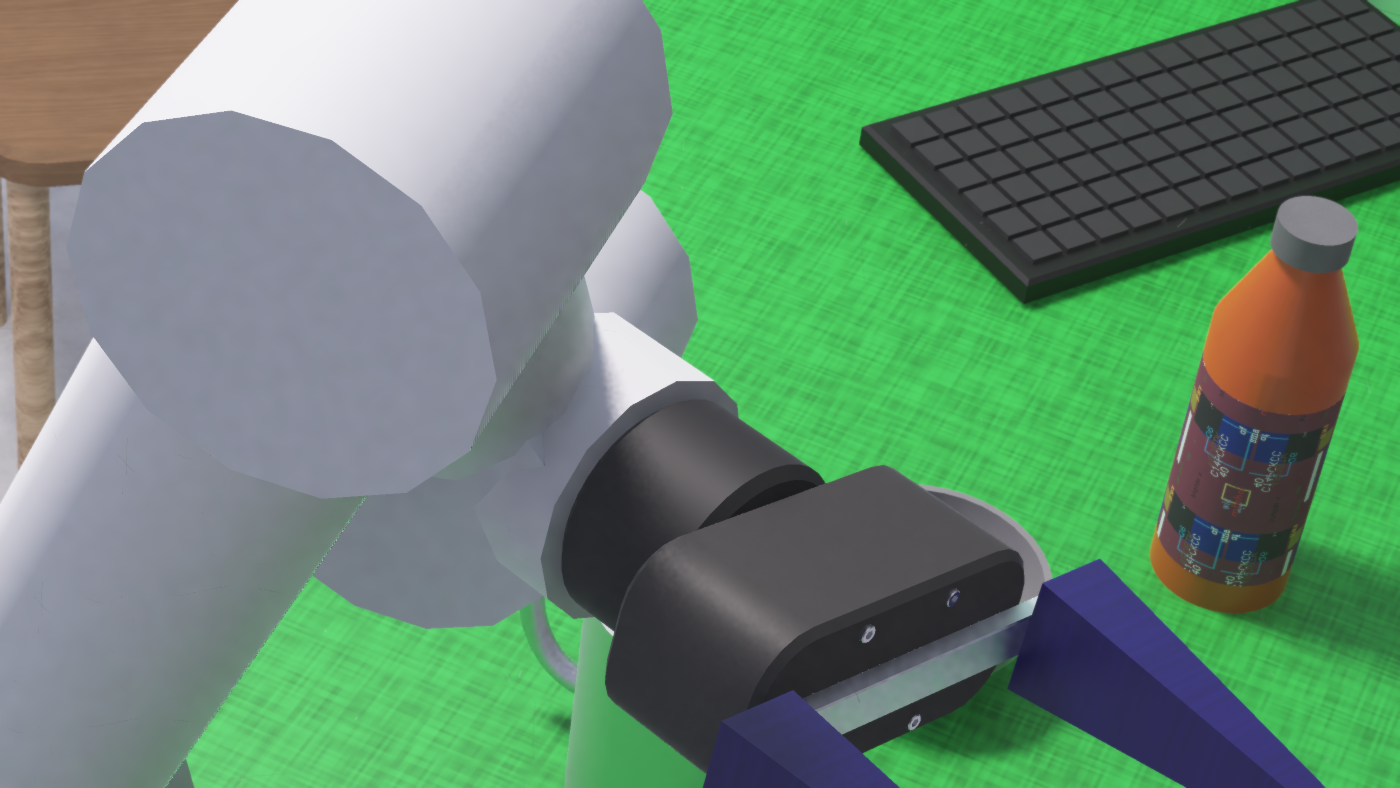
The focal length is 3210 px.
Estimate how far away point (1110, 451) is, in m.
1.347
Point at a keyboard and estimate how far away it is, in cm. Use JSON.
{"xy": [1156, 144], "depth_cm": 149.3}
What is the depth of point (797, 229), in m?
1.442
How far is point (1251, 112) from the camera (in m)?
1.521
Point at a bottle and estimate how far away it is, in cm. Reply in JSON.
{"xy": [1261, 417], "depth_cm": 121.4}
